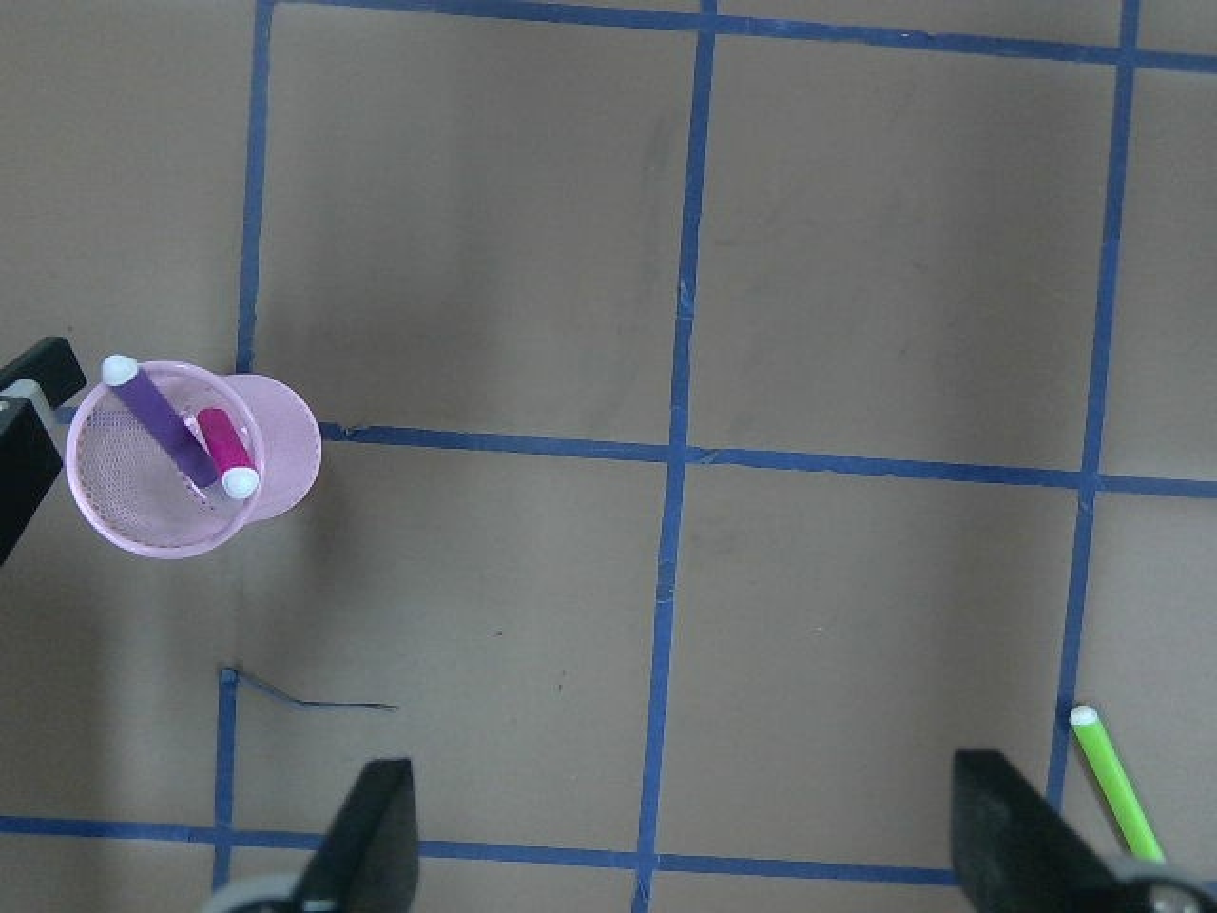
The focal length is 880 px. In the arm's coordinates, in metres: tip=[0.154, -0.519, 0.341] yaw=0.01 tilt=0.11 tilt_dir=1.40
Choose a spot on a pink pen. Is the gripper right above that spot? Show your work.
Pink pen: pixel (225, 447)
Where the gripper would land: (624, 558)
Gap right in the picture: about -0.185 m
Gap up in the picture: about 0.067 m
Picture right, in the arm's axes = (cos(yaw), sin(yaw)) = (cos(0.01), sin(0.01)) = (1.000, 0.010)
Picture up, in the arm's axes = (-sin(yaw), cos(yaw)) = (-0.010, 1.000)
Move = gap right * picture right + gap up * picture up = -0.185 * (1.000, 0.010) + 0.067 * (-0.010, 1.000) = (-0.186, 0.065) m
New position = tip + move = (0.154, -0.519) + (-0.186, 0.065) = (-0.032, -0.454) m
Length of the move = sqrt((-0.186)^2 + 0.065^2) = 0.197 m
Lined up (within 0.02 m)? 0.197 >= 0.02, so no
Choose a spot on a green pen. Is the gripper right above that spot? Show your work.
Green pen: pixel (1084, 718)
Where the gripper would land: (624, 558)
Gap right in the picture: about 0.262 m
Gap up in the picture: about -0.099 m
Picture right, in the arm's axes = (cos(yaw), sin(yaw)) = (cos(0.01), sin(0.01)) = (1.000, 0.010)
Picture up, in the arm's axes = (-sin(yaw), cos(yaw)) = (-0.010, 1.000)
Move = gap right * picture right + gap up * picture up = 0.262 * (1.000, 0.010) + (-0.099) * (-0.010, 1.000) = (0.263, -0.096) m
New position = tip + move = (0.154, -0.519) + (0.263, -0.096) = (0.417, -0.615) m
Length of the move = sqrt(0.263^2 + (-0.096)^2) = 0.280 m
Lined up (within 0.02 m)? 0.280 >= 0.02, so no
